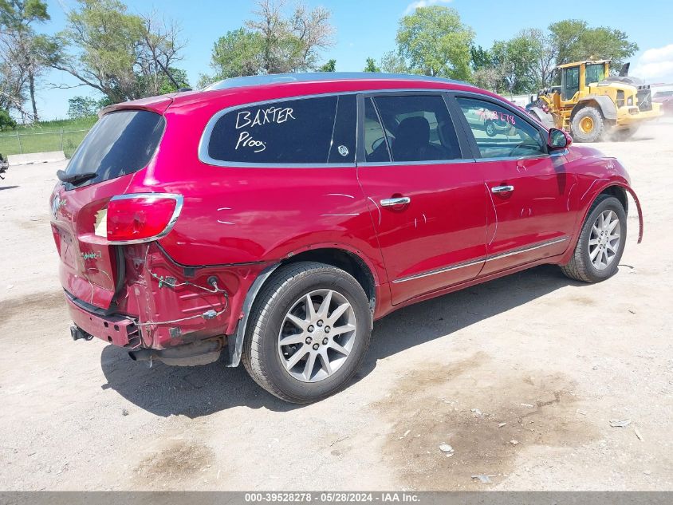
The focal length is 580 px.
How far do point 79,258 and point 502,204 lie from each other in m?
2.96

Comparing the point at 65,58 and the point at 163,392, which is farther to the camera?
the point at 65,58

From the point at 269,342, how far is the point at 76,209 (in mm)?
1342

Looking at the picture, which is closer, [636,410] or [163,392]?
[636,410]

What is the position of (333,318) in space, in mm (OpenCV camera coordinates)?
(-17, 406, 3525)

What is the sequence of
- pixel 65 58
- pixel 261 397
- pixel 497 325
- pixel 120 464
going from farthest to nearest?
pixel 65 58
pixel 497 325
pixel 261 397
pixel 120 464

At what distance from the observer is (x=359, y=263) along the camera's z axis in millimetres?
3688

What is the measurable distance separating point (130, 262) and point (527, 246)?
10.1 ft

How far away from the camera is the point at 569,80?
2072 centimetres

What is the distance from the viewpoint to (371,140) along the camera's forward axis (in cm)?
376

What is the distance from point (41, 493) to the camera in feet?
9.41

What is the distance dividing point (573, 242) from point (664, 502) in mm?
2931

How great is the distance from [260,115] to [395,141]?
992 mm

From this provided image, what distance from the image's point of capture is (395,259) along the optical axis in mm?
3774

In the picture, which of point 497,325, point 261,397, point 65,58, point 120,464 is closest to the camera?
point 120,464

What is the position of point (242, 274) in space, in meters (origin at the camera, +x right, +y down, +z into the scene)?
(-0.52, 0.12, 3.17)

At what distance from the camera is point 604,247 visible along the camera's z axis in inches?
213

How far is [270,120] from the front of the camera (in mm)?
3396

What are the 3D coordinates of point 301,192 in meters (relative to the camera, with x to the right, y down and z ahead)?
(-0.20, -0.35, 3.34)

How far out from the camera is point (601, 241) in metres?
5.37

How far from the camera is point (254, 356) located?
3.27m

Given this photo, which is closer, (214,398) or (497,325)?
(214,398)

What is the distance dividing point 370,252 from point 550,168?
2.02 meters
